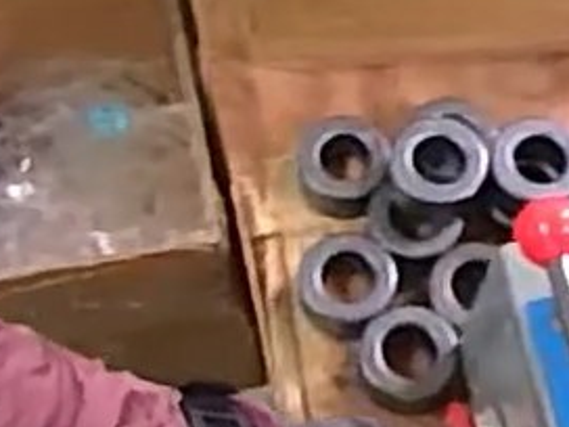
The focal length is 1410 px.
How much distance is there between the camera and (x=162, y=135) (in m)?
1.236

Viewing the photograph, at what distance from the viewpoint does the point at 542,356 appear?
2.352ft

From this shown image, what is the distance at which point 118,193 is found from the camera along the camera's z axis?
121.8cm

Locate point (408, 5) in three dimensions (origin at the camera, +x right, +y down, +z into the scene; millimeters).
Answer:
(80, -135, 910)

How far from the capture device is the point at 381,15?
91.6cm

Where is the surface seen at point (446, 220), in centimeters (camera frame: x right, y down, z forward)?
(10.4, 0.5, 90.7)

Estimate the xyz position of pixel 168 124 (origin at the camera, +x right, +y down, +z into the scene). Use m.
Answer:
(-0.104, -0.080, 1.263)

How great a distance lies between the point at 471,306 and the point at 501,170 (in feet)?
0.290

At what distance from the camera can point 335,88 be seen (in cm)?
100.0

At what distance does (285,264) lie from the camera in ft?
3.093

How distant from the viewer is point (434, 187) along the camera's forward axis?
35.25 inches

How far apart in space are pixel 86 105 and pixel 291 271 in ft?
1.334

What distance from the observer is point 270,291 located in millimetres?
942

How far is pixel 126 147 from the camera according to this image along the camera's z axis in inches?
49.33

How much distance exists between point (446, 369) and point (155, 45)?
50.4cm

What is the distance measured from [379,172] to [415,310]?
0.095 metres

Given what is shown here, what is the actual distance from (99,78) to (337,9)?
16.40 inches
